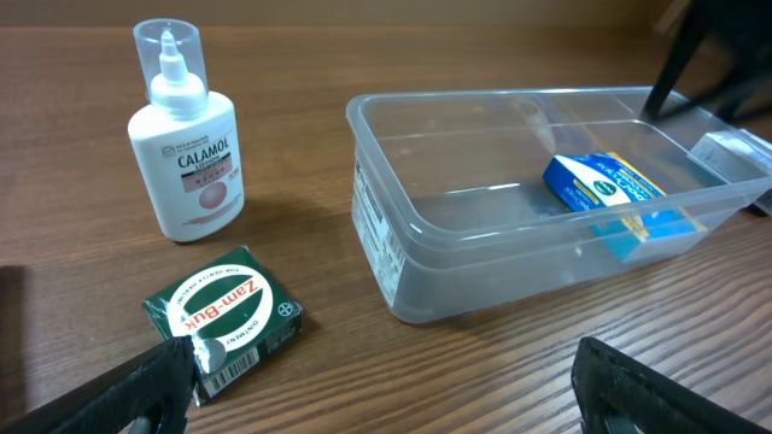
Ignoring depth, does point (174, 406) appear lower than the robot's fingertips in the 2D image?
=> yes
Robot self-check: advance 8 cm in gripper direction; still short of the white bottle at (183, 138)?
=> yes
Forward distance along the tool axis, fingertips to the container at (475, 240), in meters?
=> 0.093
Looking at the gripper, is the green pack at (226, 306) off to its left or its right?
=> left
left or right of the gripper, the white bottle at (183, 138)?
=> left
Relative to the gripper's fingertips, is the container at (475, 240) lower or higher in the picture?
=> higher
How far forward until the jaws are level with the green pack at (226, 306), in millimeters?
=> 101
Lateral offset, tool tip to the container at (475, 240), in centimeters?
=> right by 4.3
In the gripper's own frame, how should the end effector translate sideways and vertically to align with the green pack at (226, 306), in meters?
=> left by 0.089 / down by 0.066
